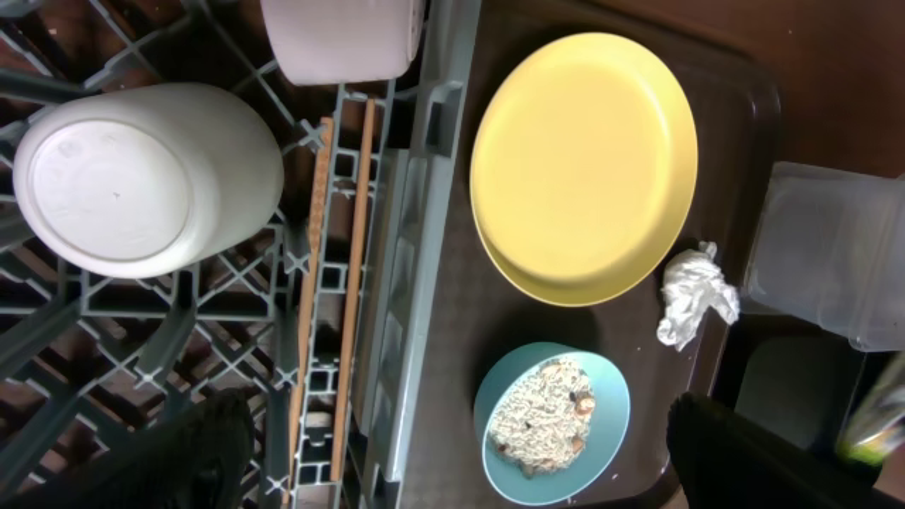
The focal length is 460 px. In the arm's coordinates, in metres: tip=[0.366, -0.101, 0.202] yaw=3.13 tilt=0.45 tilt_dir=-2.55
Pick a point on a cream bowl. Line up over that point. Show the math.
Cream bowl: pixel (344, 34)
Spot straight below the gripper: (332, 247)
Offset right in the image ≈ -0.003 m
Offset up in the image ≈ 0.097 m
Image right, in the arm's axes = (cos(yaw), sin(yaw)) = (cos(3.13), sin(3.13)) = (-1.000, 0.012)
Image up, in the arm's axes = (-sin(yaw), cos(yaw)) = (-0.012, -1.000)
Move = offset right × image right + offset up × image up = -0.003 × (-1.000, 0.012) + 0.097 × (-0.012, -1.000) = (0.002, -0.097) m
Target = tip + move = (0.366, -0.101) + (0.002, -0.097) = (0.368, -0.198) m
Length of the move = √(0.002² + (-0.097)²) = 0.097 m
Lined up before moving (within 0.02 m)? 0.097 ≥ 0.02, so no
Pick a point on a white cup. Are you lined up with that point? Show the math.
White cup: pixel (142, 178)
Spot straight below the gripper: (332, 247)
Offset right in the image ≈ -0.069 m
Offset up in the image ≈ 0.046 m
Image right, in the arm's axes = (cos(yaw), sin(yaw)) = (cos(3.13), sin(3.13)) = (-1.000, 0.012)
Image up, in the arm's axes = (-sin(yaw), cos(yaw)) = (-0.012, -1.000)
Move = offset right × image right + offset up × image up = -0.069 × (-1.000, 0.012) + 0.046 × (-0.012, -1.000) = (0.068, -0.047) m
Target = tip + move = (0.366, -0.101) + (0.068, -0.047) = (0.434, -0.148) m
Length of the move = √(0.068² + (-0.047)²) = 0.083 m
Lined up (within 0.02 m)? 0.083 ≥ 0.02, so no
